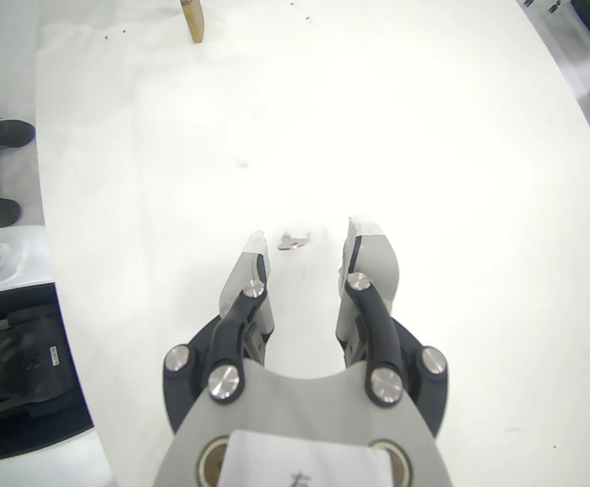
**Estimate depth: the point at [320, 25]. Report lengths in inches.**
8.2 inches.

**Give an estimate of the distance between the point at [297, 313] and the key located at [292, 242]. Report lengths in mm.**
52 millimeters.

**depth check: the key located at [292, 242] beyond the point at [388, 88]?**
Nope.

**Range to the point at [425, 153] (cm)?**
19.9 centimeters.

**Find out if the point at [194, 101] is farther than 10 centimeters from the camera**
Yep.

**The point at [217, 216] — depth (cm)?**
16.4 centimeters.

